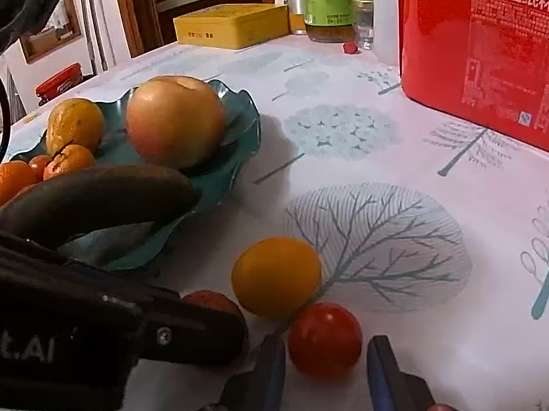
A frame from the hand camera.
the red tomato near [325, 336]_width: 2.6 centimetres
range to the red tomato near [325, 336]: 11.8 centimetres
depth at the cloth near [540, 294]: 15.2 centimetres
